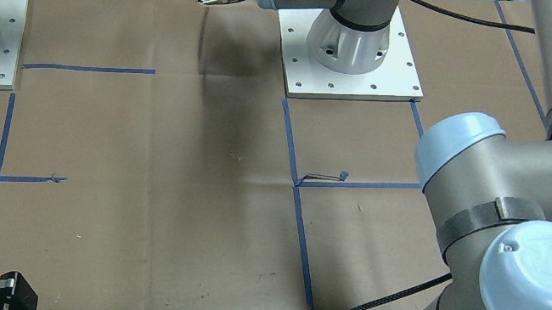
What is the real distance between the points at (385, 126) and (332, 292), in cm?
35.0
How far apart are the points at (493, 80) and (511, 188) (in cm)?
78.2
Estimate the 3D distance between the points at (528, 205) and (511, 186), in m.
0.019
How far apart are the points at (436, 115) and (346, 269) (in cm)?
38.4
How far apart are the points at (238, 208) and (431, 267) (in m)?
0.315
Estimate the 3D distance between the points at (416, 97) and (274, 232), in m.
0.403
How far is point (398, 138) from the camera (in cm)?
104.3
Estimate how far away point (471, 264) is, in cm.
45.2
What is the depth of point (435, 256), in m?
0.932
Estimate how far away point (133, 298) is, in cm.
86.9
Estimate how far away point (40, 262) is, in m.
0.895
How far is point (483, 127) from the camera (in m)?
0.492
